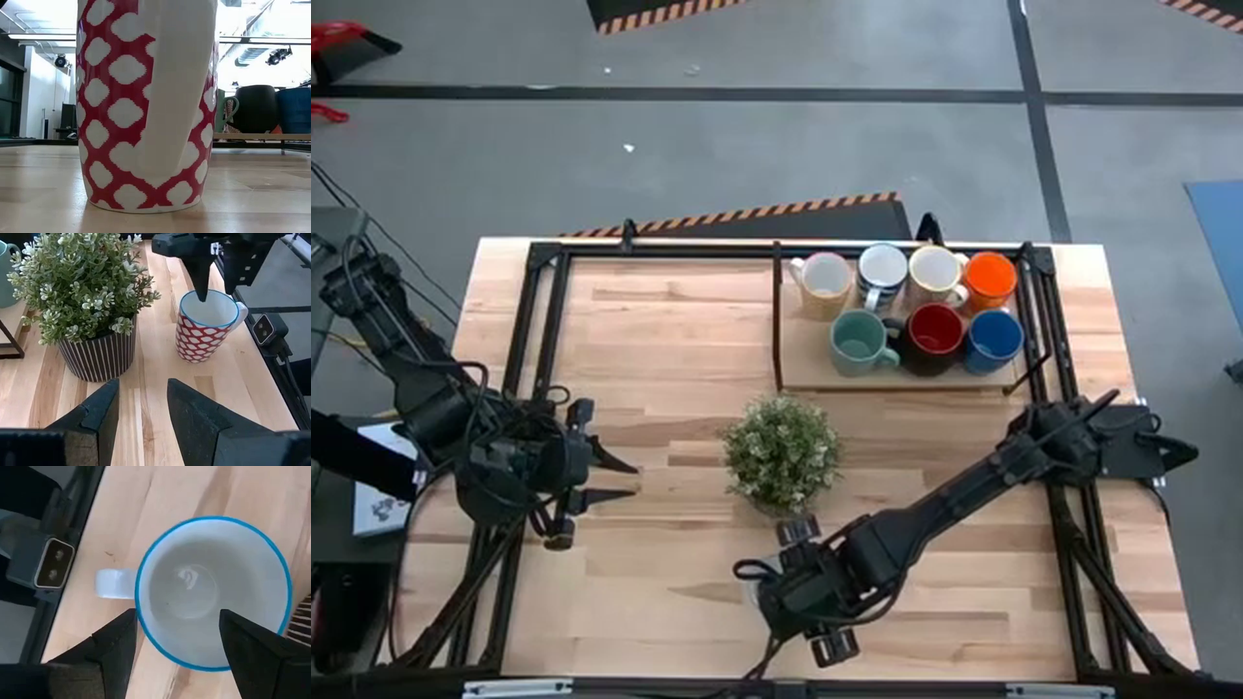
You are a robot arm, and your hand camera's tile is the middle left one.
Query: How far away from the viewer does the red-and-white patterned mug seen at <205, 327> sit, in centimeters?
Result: 28.9 cm from the camera.
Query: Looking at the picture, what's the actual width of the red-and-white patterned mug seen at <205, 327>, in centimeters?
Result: That'd be about 11.5 cm.
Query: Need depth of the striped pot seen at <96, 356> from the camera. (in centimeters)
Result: About 29.5 cm.
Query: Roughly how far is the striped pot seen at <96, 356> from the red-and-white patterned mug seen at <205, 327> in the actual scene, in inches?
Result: ~6.2 in
